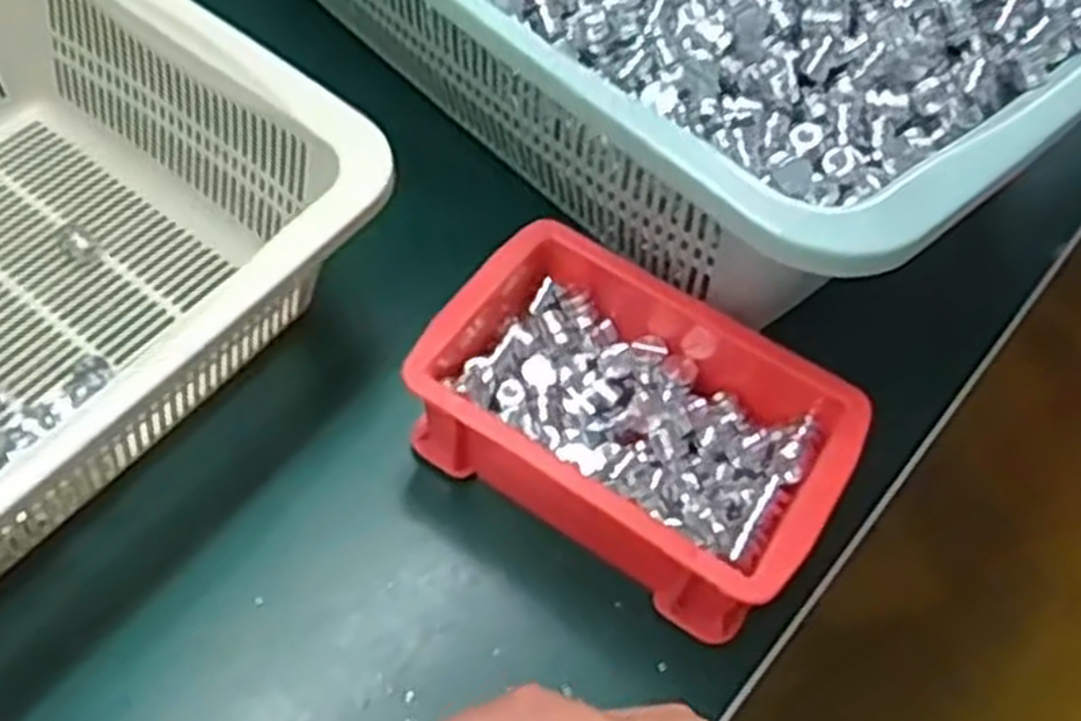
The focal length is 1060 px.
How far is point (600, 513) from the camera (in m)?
0.373
